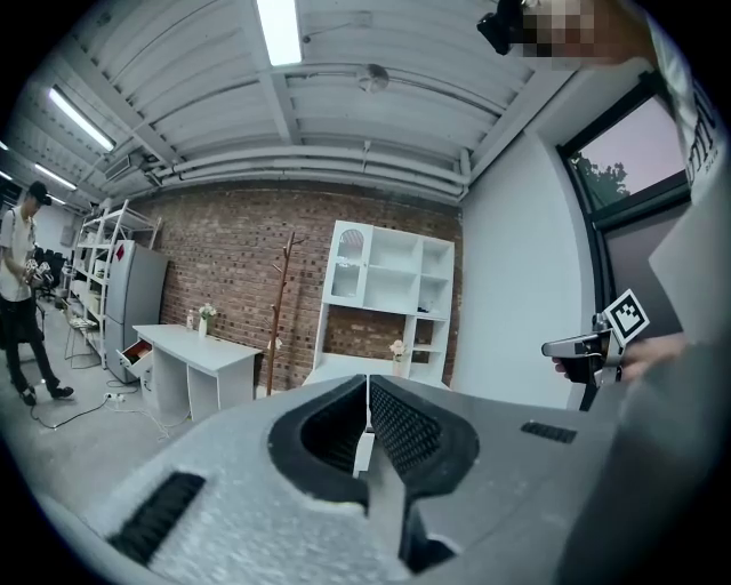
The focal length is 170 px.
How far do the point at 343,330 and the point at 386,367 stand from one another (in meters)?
0.488

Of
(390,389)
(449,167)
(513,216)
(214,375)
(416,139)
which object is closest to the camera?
(390,389)

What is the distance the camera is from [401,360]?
124.9cm

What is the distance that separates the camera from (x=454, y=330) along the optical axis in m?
1.576

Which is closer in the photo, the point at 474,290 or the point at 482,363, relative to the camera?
the point at 482,363

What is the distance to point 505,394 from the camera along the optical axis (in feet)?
2.966

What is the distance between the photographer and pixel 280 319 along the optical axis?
57.55 inches

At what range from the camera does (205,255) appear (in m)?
1.447

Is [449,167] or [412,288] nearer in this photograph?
[412,288]

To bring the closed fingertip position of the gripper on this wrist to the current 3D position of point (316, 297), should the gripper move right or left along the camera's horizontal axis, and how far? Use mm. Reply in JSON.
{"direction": "left", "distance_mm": 429}

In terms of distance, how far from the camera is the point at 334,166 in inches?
53.40

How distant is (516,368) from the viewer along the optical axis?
2.884 ft

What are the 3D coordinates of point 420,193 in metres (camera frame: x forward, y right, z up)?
(1.666, 0.610, 1.075)

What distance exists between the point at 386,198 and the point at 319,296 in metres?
1.210

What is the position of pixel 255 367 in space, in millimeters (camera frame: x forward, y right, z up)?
(1393, -1022, -698)

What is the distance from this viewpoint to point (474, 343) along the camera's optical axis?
4.382 ft

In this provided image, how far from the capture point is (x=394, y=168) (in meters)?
1.405

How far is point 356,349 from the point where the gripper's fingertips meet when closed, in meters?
1.451

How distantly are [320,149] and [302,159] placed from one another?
0.834ft

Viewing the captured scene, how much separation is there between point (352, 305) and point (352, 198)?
1.139m

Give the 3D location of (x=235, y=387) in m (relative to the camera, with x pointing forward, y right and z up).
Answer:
(1.018, -0.957, -0.709)

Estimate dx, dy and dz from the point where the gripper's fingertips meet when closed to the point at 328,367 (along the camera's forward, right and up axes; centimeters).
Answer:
(115.2, -28.5, -52.2)

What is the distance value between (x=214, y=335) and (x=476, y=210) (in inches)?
115.70

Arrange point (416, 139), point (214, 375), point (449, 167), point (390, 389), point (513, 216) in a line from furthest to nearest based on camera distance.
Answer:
1. point (449, 167)
2. point (416, 139)
3. point (513, 216)
4. point (214, 375)
5. point (390, 389)

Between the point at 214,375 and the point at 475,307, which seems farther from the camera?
the point at 475,307

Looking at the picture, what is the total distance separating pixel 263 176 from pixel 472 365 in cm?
285.1

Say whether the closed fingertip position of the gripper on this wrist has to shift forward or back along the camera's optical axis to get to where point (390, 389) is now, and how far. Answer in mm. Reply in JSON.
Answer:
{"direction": "back", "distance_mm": 18}
